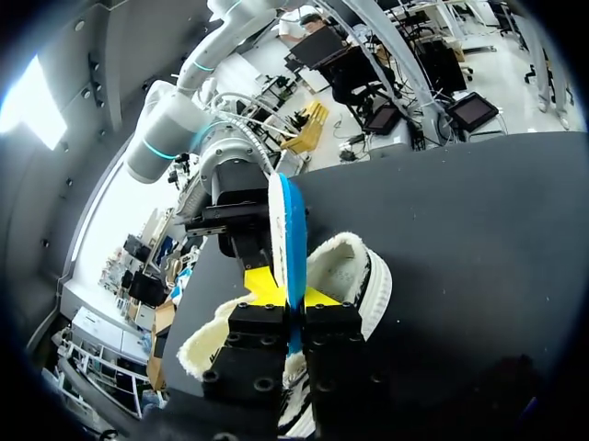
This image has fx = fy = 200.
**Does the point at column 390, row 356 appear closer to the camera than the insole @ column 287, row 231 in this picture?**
No.

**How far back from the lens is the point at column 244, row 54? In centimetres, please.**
Approximately 470.8 centimetres.

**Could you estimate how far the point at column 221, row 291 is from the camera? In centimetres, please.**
The depth is 35.2 centimetres.

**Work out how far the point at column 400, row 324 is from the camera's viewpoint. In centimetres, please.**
Close to 12.7 centimetres.

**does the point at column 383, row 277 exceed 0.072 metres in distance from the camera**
Yes.

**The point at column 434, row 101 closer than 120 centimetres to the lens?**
Yes.

